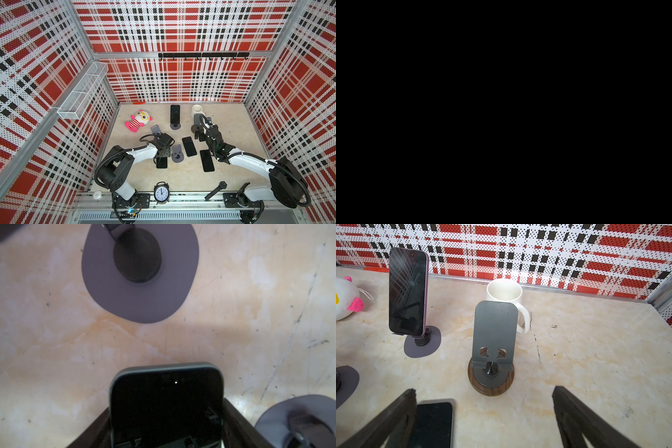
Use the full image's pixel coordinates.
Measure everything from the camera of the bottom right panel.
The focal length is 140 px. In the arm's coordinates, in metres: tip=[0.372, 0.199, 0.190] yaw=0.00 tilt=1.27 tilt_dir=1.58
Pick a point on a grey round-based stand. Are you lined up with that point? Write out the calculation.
Grey round-based stand: pixel (422, 346)
Spot straight below the gripper: (484, 442)
Error right in the picture ~ -0.140 m
Error up in the picture ~ 0.160 m
Picture right, in the arm's axes = (cos(yaw), sin(yaw)) = (cos(0.00), sin(0.00)) = (1.000, 0.000)
Picture up, in the arm's axes = (-sin(yaw), cos(yaw)) = (0.000, 1.000)
Move = error right * picture right + error up * picture up = -0.140 * (1.000, 0.000) + 0.160 * (0.000, 1.000) = (-0.140, 0.160) m
Goal = tip + move = (0.372, 0.199) + (-0.140, 0.160) = (0.232, 0.359) m
Length of the move = sqrt((-0.140)**2 + 0.160**2) = 0.213 m
Lined up (within 0.02 m)? 0.213 >= 0.02, so no
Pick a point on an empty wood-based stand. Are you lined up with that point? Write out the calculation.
Empty wood-based stand: pixel (491, 348)
Spot straight below the gripper: (484, 442)
Error right in the picture ~ 0.013 m
Error up in the picture ~ 0.101 m
Picture right, in the arm's axes = (cos(yaw), sin(yaw)) = (cos(0.00), sin(0.00)) = (1.000, 0.000)
Picture up, in the arm's axes = (-sin(yaw), cos(yaw)) = (0.000, 1.000)
Move = error right * picture right + error up * picture up = 0.013 * (1.000, 0.000) + 0.101 * (0.000, 1.000) = (0.013, 0.101) m
Goal = tip + move = (0.372, 0.199) + (0.013, 0.101) = (0.385, 0.300) m
Length of the move = sqrt(0.013**2 + 0.101**2) = 0.102 m
Lined up (within 0.02 m)? 0.102 >= 0.02, so no
